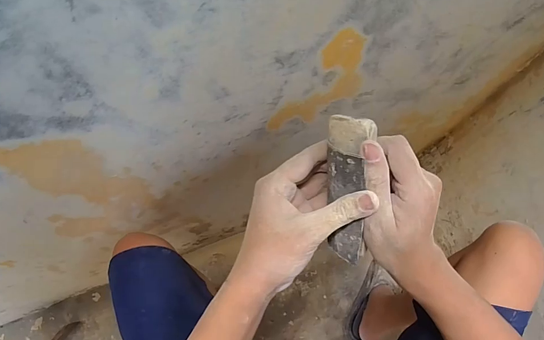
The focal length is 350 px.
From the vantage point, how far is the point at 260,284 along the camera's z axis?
277mm

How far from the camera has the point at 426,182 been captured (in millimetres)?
259

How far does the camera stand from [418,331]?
419 mm

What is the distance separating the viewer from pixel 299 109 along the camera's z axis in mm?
361

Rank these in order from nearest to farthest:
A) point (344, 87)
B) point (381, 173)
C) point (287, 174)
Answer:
1. point (381, 173)
2. point (287, 174)
3. point (344, 87)

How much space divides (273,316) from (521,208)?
24.97 inches

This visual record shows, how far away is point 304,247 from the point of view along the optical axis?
0.27 meters

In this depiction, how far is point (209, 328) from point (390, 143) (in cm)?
21.8

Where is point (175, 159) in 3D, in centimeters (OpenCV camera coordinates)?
(-10.0, -1.3, 35.8)

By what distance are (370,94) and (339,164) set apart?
0.14m

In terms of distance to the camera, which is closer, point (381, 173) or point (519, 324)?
point (381, 173)

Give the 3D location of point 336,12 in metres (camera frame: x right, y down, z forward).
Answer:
(0.043, -0.112, 0.227)

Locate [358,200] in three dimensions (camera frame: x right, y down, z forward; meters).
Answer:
(0.067, 0.023, 0.269)

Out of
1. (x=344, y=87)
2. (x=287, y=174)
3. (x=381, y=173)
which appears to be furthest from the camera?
(x=344, y=87)

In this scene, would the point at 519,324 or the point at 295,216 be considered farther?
the point at 519,324

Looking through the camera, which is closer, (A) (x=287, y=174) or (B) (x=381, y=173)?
(B) (x=381, y=173)

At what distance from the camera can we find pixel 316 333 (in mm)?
843

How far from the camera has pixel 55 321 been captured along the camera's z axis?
32.28 inches

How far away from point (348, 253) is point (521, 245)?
23.3cm

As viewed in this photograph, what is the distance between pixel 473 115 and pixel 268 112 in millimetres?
464

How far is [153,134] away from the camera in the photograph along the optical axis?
294 mm

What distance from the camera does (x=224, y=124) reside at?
33.0 cm

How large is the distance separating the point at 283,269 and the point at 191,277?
0.17 meters
